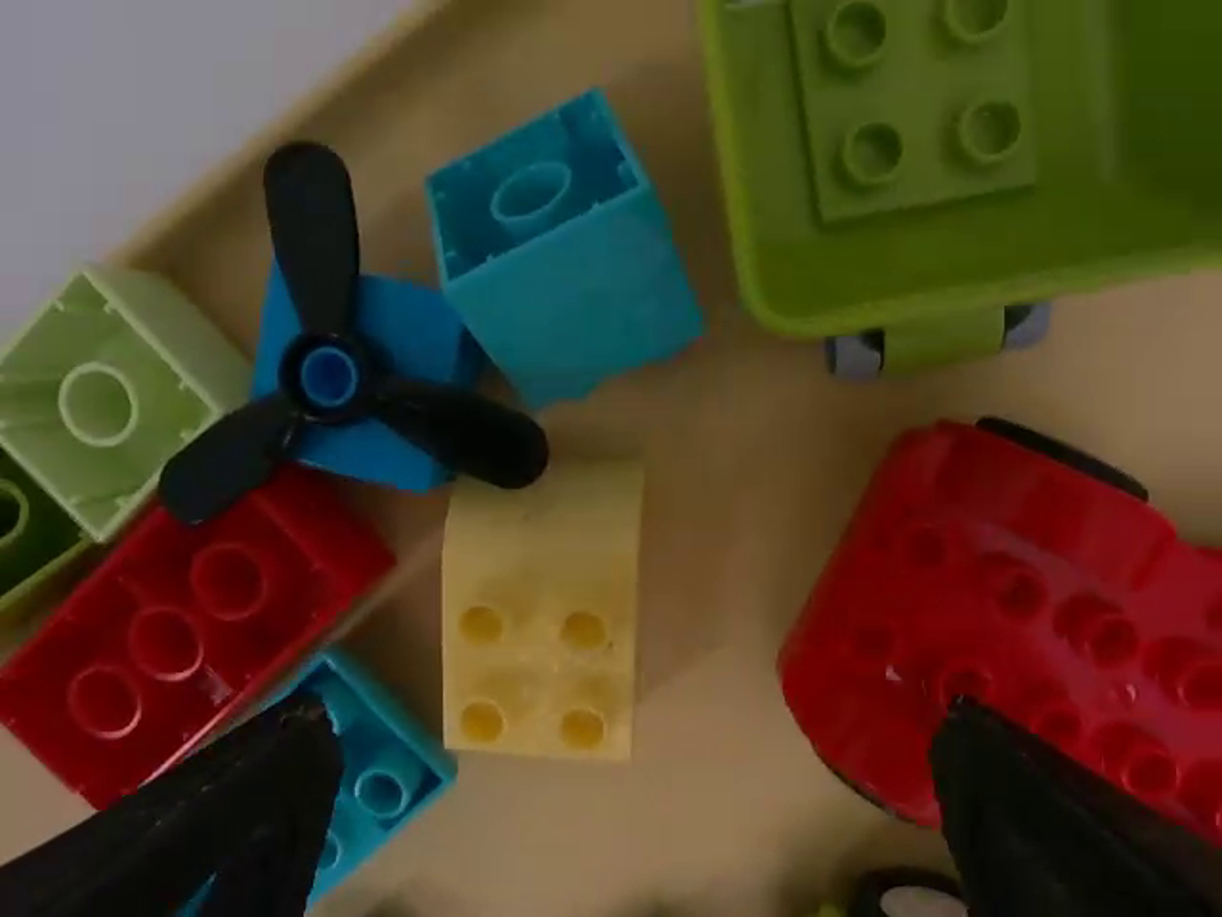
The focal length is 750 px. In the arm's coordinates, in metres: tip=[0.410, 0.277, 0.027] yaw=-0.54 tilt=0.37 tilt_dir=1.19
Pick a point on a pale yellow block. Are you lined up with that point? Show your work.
Pale yellow block: at (541, 612)
Going straight down, the gripper lands at: (640, 667)
Offset right in the image ≈ -0.015 m
Offset up in the image ≈ 0.010 m
Image right, in the arm's axes = (cos(yaw), sin(yaw)) = (cos(-0.54), sin(-0.54)) = (0.858, -0.514)
Image up, in the arm's axes = (-sin(yaw), cos(yaw)) = (0.514, 0.858)
Move = offset right * image right + offset up * image up = -0.015 * (0.858, -0.514) + 0.010 * (0.514, 0.858) = (-0.008, 0.016) m
New position = tip + move = (0.410, 0.277) + (-0.008, 0.016) = (0.402, 0.293) m
Length of the move = sqrt((-0.008)^2 + 0.016^2) = 0.018 m
Lined up (within 0.02 m)? 0.018 < 0.02, so yes
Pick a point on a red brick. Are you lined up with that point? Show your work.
Red brick: at (180, 640)
Going straight down, the gripper lands at: (640, 667)
Offset right in the image ≈ -0.078 m
Offset up in the image ≈ 0.003 m
Image right, in the arm's axes = (cos(yaw), sin(yaw)) = (cos(-0.54), sin(-0.54)) = (0.858, -0.514)
Image up, in the arm's axes = (-sin(yaw), cos(yaw)) = (0.514, 0.858)
Move = offset right * image right + offset up * image up = -0.078 * (0.858, -0.514) + 0.003 * (0.514, 0.858) = (-0.065, 0.043) m
New position = tip + move = (0.410, 0.277) + (-0.065, 0.043) = (0.345, 0.320) m
Length of the move = sqrt((-0.065)^2 + 0.043^2) = 0.078 m
Lined up (within 0.02 m)? 0.078 >= 0.02, so no
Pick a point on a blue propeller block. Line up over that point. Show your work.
Blue propeller block: at (329, 375)
Going straight down, the gripper lands at: (640, 667)
Offset right in the image ≈ -0.046 m
Offset up in the image ≈ 0.047 m
Image right, in the arm's axes = (cos(yaw), sin(yaw)) = (cos(-0.54), sin(-0.54)) = (0.858, -0.514)
Image up, in the arm's axes = (-sin(yaw), cos(yaw)) = (0.514, 0.858)
Move = offset right * image right + offset up * image up = -0.046 * (0.858, -0.514) + 0.047 * (0.514, 0.858) = (-0.015, 0.064) m
New position = tip + move = (0.410, 0.277) + (-0.015, 0.064) = (0.395, 0.341) m
Length of the move = sqrt((-0.015)^2 + 0.064^2) = 0.066 m
Lined up before the move (within 0.02 m)? 0.066 >= 0.02, so no
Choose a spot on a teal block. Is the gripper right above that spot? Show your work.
Teal block: at (569, 258)
Going straight down, the gripper lands at: (640, 667)
Offset right in the image ≈ -0.009 m
Offset up in the image ≈ 0.063 m
Image right, in the arm's axes = (cos(yaw), sin(yaw)) = (cos(-0.54), sin(-0.54)) = (0.858, -0.514)
Image up, in the arm's axes = (-sin(yaw), cos(yaw)) = (0.514, 0.858)
Move = offset right * image right + offset up * image up = -0.009 * (0.858, -0.514) + 0.063 * (0.514, 0.858) = (0.025, 0.059) m
New position = tip + move = (0.410, 0.277) + (0.025, 0.059) = (0.435, 0.336) m
Length of the move = sqrt(0.025^2 + 0.059^2) = 0.064 m
Lined up (within 0.02 m)? 0.064 >= 0.02, so no
